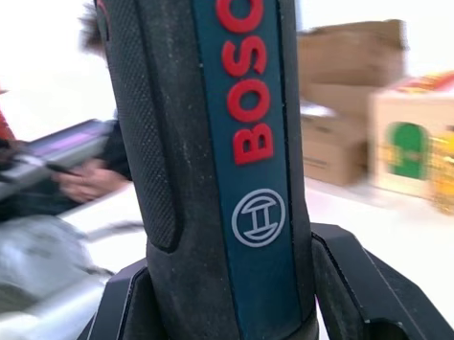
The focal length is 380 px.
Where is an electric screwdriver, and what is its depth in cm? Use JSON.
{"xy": [205, 75], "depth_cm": 5.8}
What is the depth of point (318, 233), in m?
0.084
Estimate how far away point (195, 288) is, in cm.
7.2
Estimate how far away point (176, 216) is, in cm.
6.7
